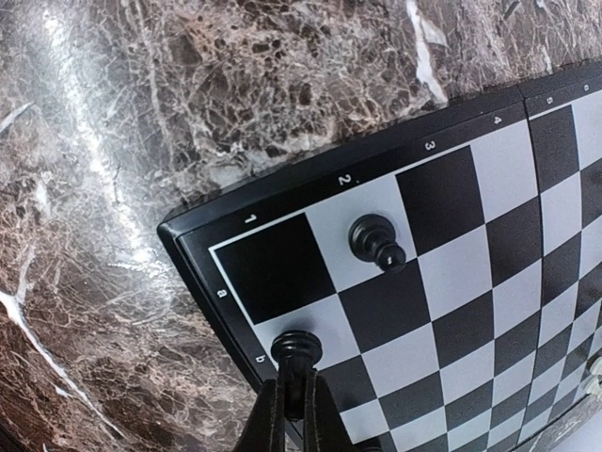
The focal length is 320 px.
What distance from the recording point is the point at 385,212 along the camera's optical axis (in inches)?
4.06

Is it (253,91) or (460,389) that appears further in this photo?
(460,389)

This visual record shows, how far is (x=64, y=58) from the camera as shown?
0.089m

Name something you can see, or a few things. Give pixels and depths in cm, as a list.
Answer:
- board (442, 201): 10.4 cm

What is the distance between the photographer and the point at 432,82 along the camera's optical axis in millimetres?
107

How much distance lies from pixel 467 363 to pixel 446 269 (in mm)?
59

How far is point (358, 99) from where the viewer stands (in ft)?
0.349

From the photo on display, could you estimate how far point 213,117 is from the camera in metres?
0.104

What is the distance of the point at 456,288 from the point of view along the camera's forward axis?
0.379 ft

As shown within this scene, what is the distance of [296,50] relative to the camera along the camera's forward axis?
99mm

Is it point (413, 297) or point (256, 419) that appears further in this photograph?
point (413, 297)

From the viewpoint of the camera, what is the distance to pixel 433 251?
10.9 cm

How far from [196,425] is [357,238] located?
0.136 metres

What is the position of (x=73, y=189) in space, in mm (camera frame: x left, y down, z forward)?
(85, -14, 105)

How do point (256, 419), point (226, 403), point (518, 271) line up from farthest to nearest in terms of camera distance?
point (226, 403), point (518, 271), point (256, 419)

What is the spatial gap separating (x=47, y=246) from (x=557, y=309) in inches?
9.90

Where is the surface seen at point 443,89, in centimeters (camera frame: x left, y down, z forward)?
(-5.8, -5.3, 10.8)

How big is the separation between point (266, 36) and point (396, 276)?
0.313 feet
